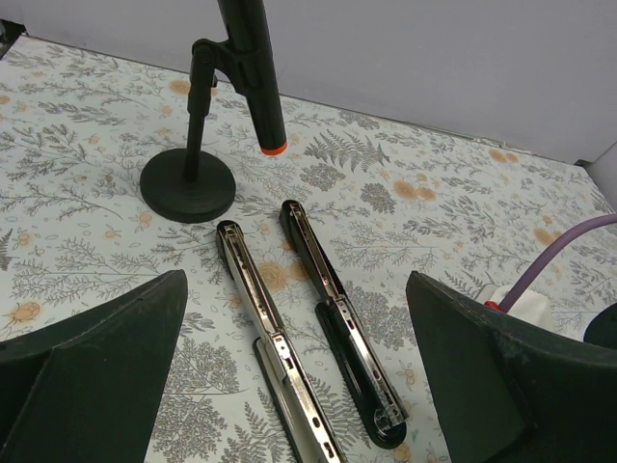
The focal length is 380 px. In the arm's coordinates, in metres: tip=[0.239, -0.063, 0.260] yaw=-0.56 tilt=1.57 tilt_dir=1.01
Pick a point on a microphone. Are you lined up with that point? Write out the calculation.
Microphone: pixel (243, 14)
Going straight down, the gripper lands at: (212, 424)
Gap right in the image ~ -0.047 m (as if seen from straight overhead; perspective puts the point's pixel right of the landing spot)
Gap up in the image ~ 0.252 m
Image right, in the arm's axes = (cos(yaw), sin(yaw)) = (cos(-0.56), sin(-0.56)) = (0.847, -0.531)
Image up, in the arm's axes = (-sin(yaw), cos(yaw)) = (0.531, 0.847)
Move = gap right * image right + gap up * image up = -0.047 * (0.847, -0.531) + 0.252 * (0.531, 0.847) = (0.094, 0.238) m
New position = tip + move = (0.239, -0.063) + (0.094, 0.238) = (0.333, 0.175) m
Distance to move = sqrt(0.094**2 + 0.238**2) = 0.256 m
Lined up (within 0.02 m)? 0.256 >= 0.02, so no
